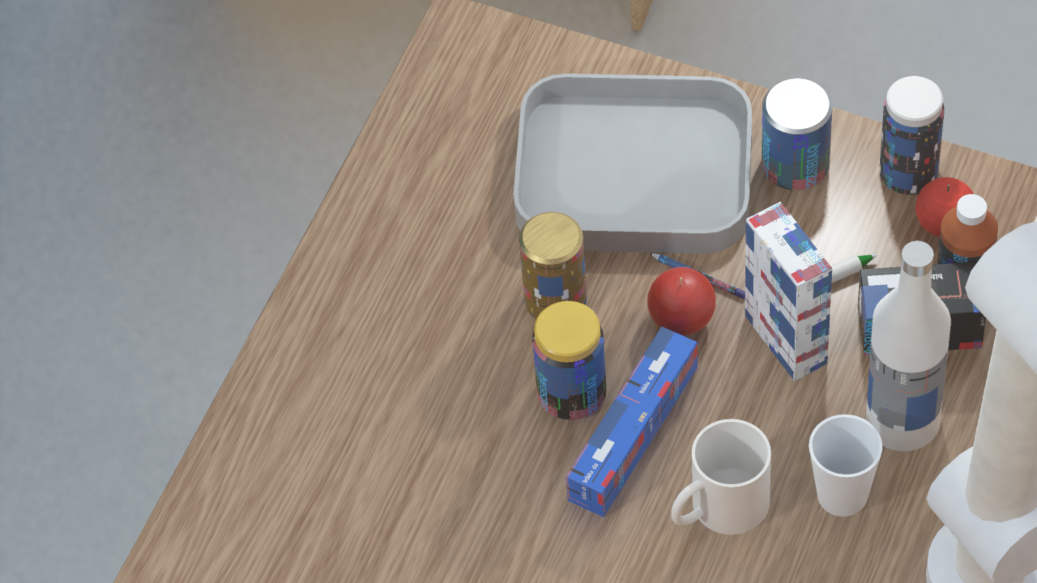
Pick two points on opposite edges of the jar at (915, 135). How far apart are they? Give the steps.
True size ≈ 6.3 cm
Endpoints: (881, 133), (941, 137)
Size in pixels = √((941 - 881)² + (137 - 133)²) = 60 px
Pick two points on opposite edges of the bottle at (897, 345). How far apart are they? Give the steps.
True size ≈ 7.5 cm
Endpoints: (870, 343), (947, 349)
Size in pixels = √((947 - 870)² + (349 - 343)²) = 77 px
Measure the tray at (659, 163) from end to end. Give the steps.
True size ≈ 25.4 cm
Endpoints: (516, 160), (749, 166)
Size in pixels = √((749 - 516)² + (166 - 160)²) = 233 px
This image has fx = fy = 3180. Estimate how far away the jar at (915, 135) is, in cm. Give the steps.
Depth = focal length · true size / size in pixels = 3180 · 6.3 / 60 = 333.9 cm
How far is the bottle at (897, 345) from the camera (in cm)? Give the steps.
Depth = focal length · true size / size in pixels = 3180 · 7.5 / 77 = 309.7 cm
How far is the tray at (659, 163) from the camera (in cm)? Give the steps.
Depth = focal length · true size / size in pixels = 3180 · 25.4 / 233 = 346.7 cm
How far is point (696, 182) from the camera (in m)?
3.446
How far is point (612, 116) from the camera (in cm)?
350.2
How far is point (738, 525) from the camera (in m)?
3.191
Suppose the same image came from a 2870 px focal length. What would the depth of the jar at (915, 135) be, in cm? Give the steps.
Depth = focal length · true size / size in pixels = 2870 · 6.3 / 60 = 301.4 cm
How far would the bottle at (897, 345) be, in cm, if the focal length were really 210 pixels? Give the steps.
Depth = focal length · true size / size in pixels = 210 · 7.5 / 77 = 20.5 cm
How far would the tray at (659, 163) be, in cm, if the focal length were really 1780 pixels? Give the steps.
Depth = focal length · true size / size in pixels = 1780 · 25.4 / 233 = 194.0 cm
